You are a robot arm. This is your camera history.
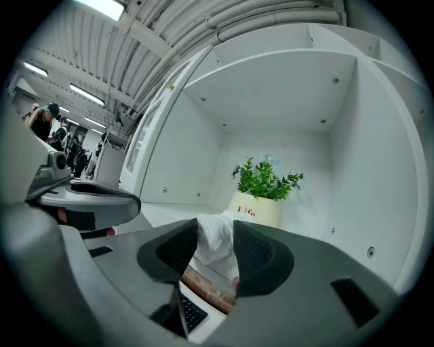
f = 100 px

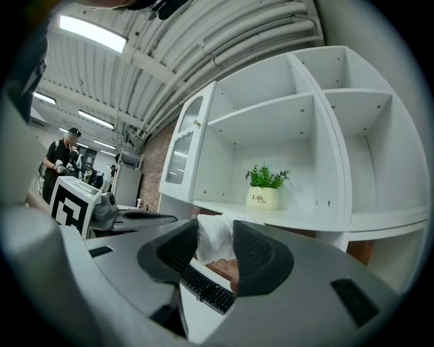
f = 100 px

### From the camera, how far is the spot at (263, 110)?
Roughly 11.1 inches.

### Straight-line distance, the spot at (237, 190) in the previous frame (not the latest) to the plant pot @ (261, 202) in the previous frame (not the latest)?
Approximately 5.4 inches.

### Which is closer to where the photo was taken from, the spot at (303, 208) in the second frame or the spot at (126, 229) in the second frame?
The nearer one is the spot at (126, 229) in the second frame.

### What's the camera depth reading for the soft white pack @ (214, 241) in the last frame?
The soft white pack @ (214, 241) in the last frame sits about 3.8 inches away.

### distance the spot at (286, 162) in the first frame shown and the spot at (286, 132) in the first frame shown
The distance is about 4.1 inches.

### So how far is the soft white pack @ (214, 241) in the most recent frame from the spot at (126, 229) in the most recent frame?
Just about 4.6 inches.

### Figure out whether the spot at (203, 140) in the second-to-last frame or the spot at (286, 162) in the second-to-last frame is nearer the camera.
the spot at (286, 162) in the second-to-last frame

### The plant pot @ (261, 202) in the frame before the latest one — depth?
The camera is 7.6 inches from the plant pot @ (261, 202) in the frame before the latest one.

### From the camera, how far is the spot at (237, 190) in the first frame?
About 12.9 inches from the camera.

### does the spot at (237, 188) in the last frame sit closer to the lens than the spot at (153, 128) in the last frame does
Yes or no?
yes

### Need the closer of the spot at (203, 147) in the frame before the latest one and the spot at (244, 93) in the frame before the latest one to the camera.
That would be the spot at (244, 93) in the frame before the latest one.

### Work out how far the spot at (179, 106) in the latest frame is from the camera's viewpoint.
I'd say 56.8 inches.

